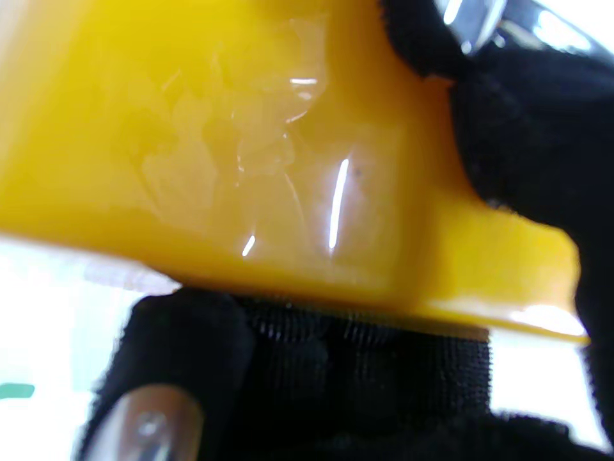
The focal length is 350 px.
distance from camera to the point at (x=59, y=294): 25.8 cm
the point at (x=9, y=321) compared to the point at (x=33, y=429), nearer: the point at (x=9, y=321)
foreground pick, the point at (x=16, y=273) vs the point at (x=34, y=372): the point at (x=16, y=273)
the point at (x=59, y=294) to the point at (x=9, y=321) straight line: 3.4 cm
